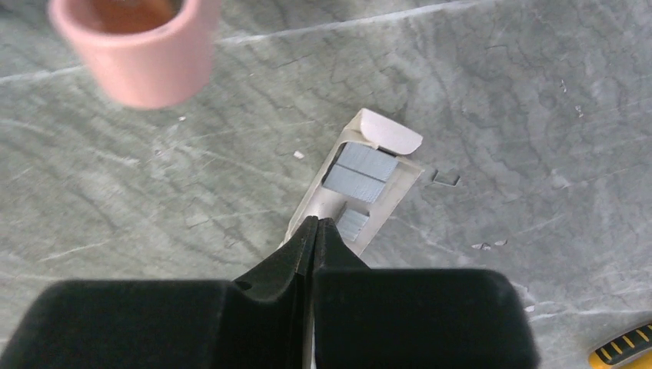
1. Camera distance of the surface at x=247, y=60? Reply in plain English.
As far as I can tell, the surface at x=247, y=60 is 121 millimeters from the camera.
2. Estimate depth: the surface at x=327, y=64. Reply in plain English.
The estimated depth of the surface at x=327, y=64 from the camera is 126 millimeters.
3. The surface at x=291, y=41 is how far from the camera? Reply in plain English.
From the lens, the surface at x=291, y=41 is about 120 millimeters away.
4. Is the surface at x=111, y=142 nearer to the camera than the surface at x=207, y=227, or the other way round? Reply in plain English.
Between the surface at x=207, y=227 and the surface at x=111, y=142, the one more in the foreground is the surface at x=111, y=142.
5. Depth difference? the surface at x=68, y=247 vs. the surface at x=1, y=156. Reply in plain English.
The camera's distance to the surface at x=68, y=247 is greater than its distance to the surface at x=1, y=156 by 26 millimeters.
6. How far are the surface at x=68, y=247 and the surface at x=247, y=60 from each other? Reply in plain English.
The 3D distance between the surface at x=68, y=247 and the surface at x=247, y=60 comes to 124 millimeters.
